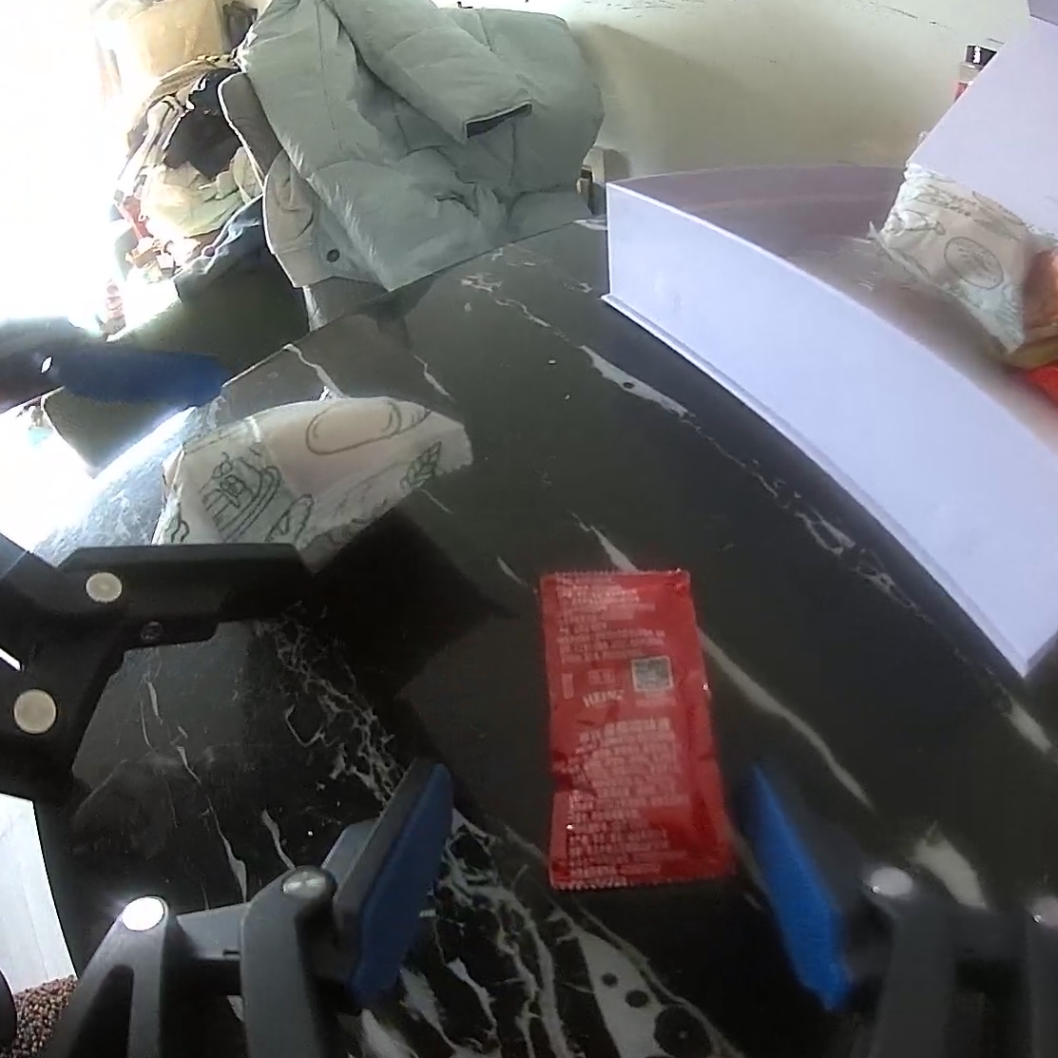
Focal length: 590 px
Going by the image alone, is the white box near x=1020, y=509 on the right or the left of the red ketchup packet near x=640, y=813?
right
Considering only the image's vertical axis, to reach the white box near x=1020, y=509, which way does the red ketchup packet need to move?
up
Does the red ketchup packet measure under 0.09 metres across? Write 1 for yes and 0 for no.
1
